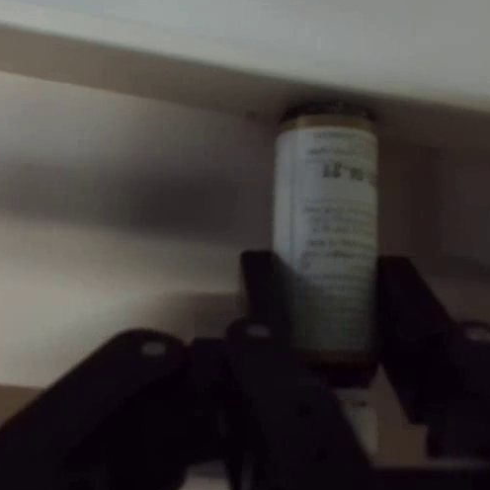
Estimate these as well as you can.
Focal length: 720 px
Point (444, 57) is 0.0 cm above the table.
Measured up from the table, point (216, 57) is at 2.5 cm.
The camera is 17.1 cm above the table.
